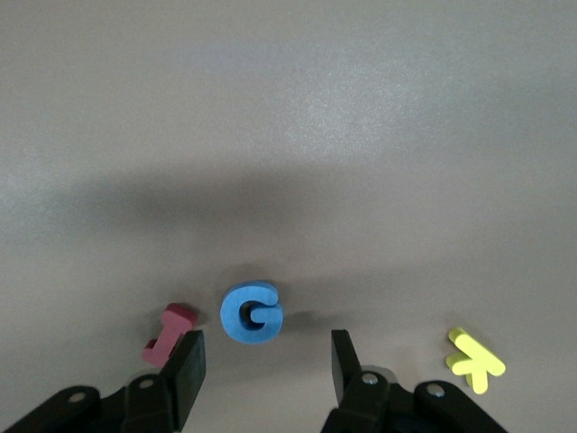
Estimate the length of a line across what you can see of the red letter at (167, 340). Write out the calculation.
Actual span ~ 3.4 cm
Edge pixels: (155, 366), (185, 306)
Span in pixels = sqrt((185 - 155)**2 + (366 - 306)**2) = 67 px
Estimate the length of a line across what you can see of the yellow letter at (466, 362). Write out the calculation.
Actual span ~ 2.1 cm
Edge pixels: (456, 374), (482, 345)
Span in pixels = sqrt((482 - 456)**2 + (374 - 345)**2) = 39 px
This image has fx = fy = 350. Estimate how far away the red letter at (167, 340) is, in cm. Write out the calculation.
Distance from the camera = focal length * actual span / span in pixels = 350 * 3.4 / 67 = 17.8 cm
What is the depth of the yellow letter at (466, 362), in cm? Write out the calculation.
Distance from the camera = focal length * actual span / span in pixels = 350 * 2.1 / 39 = 18.8 cm
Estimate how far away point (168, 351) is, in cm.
17.8
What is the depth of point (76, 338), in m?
0.184
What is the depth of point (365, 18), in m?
0.158
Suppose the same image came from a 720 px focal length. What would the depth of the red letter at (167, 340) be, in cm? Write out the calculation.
Distance from the camera = focal length * actual span / span in pixels = 720 * 3.4 / 67 = 36.5 cm
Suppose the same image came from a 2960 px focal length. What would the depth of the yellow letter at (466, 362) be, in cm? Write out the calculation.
Distance from the camera = focal length * actual span / span in pixels = 2960 * 2.1 / 39 = 159.4 cm
